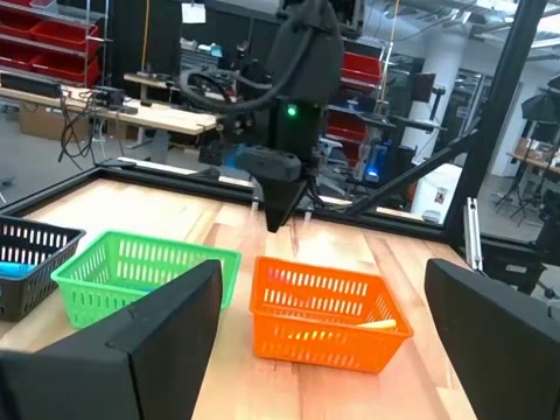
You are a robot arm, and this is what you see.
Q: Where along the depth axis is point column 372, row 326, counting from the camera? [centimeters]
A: 36.1 centimeters
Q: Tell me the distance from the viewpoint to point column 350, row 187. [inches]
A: 152.5 inches
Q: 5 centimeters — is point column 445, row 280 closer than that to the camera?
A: No
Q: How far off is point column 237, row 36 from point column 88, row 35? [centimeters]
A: 140.0 centimeters
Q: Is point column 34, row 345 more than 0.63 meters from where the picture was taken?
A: No
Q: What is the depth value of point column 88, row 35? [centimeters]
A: 358.9 centimeters
